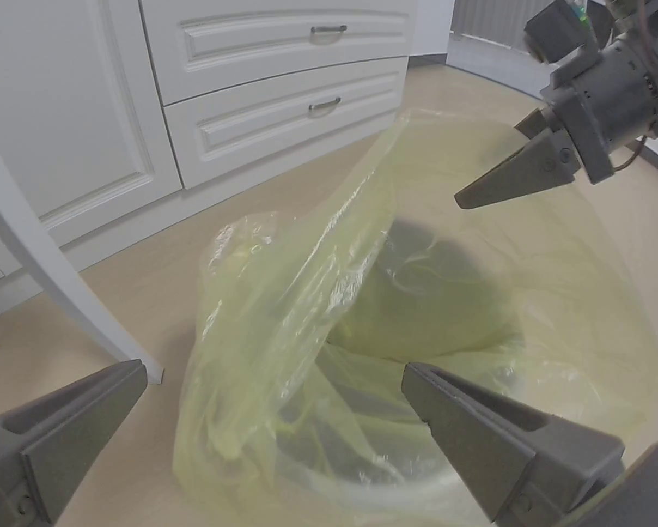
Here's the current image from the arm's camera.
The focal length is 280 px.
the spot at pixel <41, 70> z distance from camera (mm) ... 199
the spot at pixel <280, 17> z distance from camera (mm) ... 415
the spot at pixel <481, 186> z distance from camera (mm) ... 157
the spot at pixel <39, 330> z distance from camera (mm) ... 352
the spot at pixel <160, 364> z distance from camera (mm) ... 373
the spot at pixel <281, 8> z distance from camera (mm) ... 404
